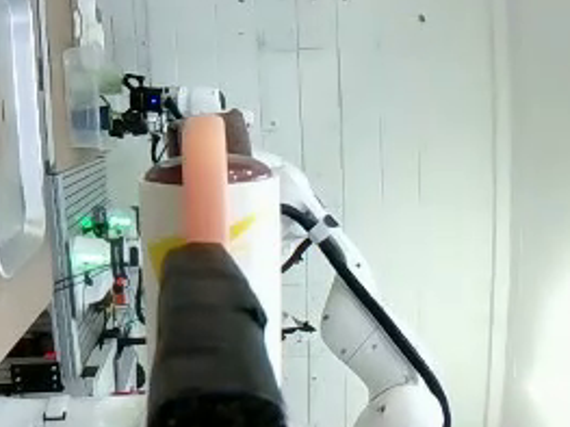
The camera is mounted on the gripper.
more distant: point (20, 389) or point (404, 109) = point (404, 109)
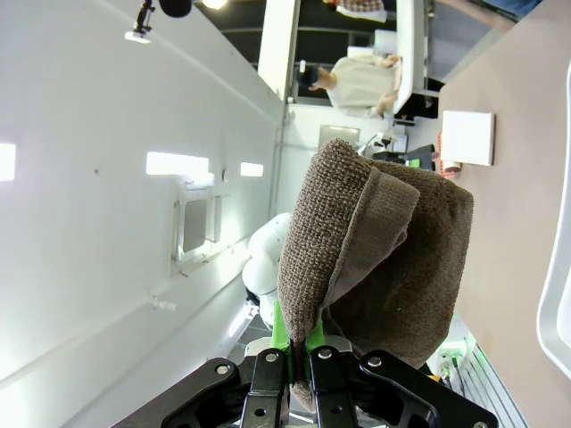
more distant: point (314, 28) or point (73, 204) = point (314, 28)
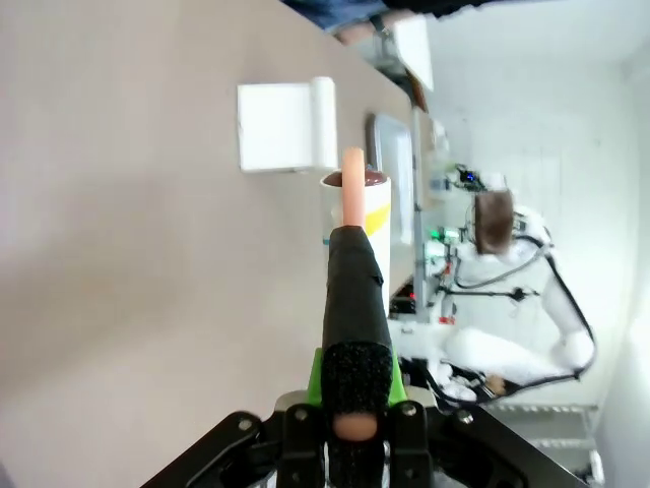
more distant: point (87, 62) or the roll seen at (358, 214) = point (87, 62)
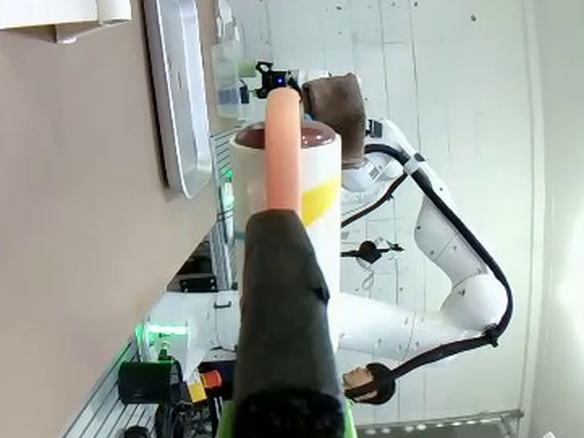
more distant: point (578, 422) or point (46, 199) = point (578, 422)
